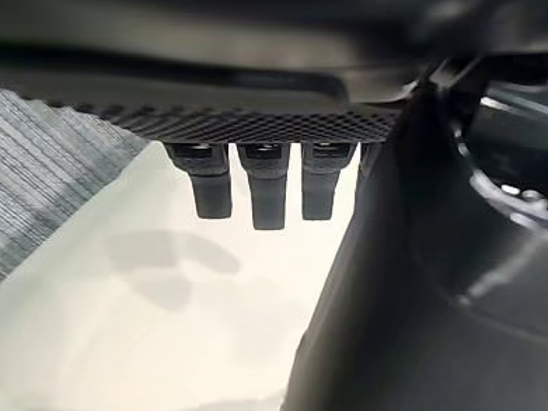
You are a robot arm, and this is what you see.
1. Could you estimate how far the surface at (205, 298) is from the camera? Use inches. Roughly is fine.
I'd estimate 9in.
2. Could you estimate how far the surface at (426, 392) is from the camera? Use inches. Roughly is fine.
I'd estimate 3in.
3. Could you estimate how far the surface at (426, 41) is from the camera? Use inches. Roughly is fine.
I'd estimate 2in.
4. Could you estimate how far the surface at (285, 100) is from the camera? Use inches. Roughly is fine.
I'd estimate 3in.
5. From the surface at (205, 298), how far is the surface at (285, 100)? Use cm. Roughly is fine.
Roughly 18cm in a straight line.
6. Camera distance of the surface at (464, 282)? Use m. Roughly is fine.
0.06m or so.
